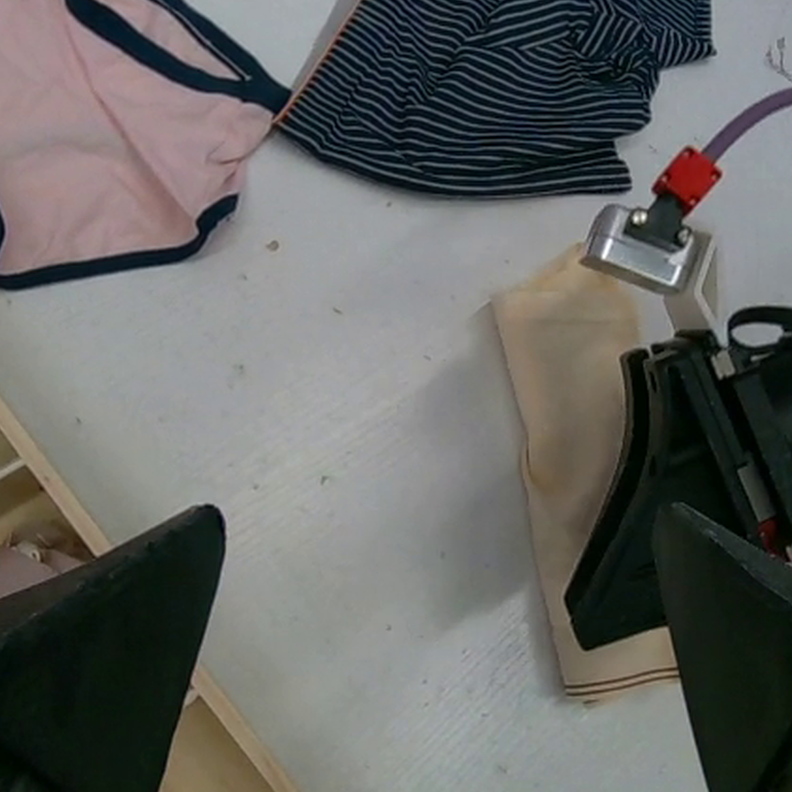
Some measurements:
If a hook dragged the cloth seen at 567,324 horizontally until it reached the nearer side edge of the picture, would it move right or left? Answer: right
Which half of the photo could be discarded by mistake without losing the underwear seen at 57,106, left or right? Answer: right
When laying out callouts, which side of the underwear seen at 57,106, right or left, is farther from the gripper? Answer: left
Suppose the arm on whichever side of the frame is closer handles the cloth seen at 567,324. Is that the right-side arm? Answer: yes
